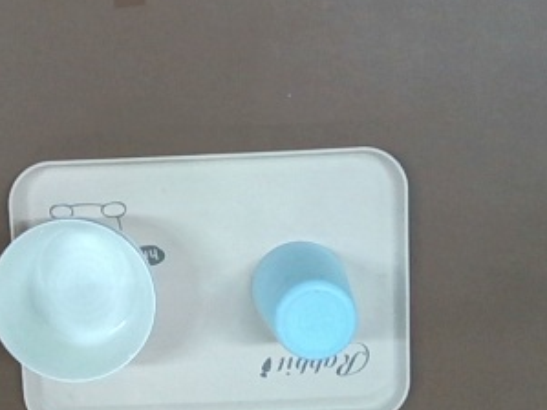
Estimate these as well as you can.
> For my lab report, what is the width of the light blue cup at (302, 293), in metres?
0.061m
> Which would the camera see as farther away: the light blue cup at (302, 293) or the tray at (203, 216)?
the tray
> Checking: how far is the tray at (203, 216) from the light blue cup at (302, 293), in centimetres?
11.2cm
